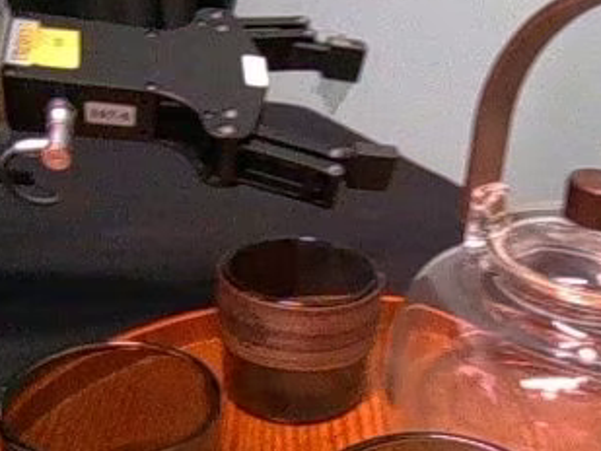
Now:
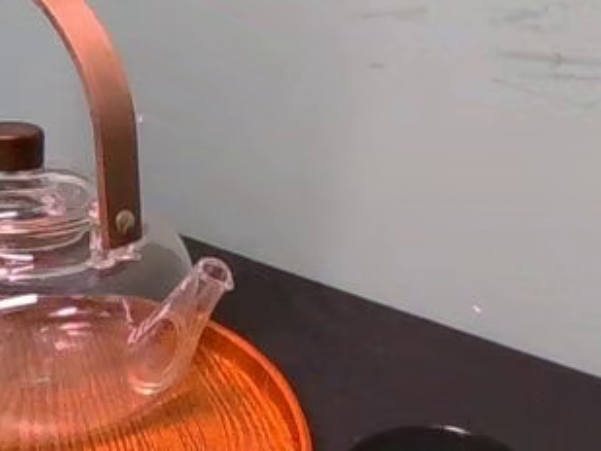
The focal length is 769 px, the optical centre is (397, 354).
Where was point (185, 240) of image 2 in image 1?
out of view
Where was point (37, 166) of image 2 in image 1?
out of view
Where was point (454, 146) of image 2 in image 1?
out of view
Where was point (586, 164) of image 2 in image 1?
out of view
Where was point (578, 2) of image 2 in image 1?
out of view
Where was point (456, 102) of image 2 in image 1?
out of view
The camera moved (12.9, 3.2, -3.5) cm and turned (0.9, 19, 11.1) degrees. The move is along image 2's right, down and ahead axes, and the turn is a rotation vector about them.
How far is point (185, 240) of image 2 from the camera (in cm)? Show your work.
Match in image 1: out of view, so can't triangulate
Estimated depth ~ 57.4 cm
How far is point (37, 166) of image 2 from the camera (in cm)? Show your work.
Match in image 1: out of view, so can't triangulate
Estimated depth ~ 31.7 cm
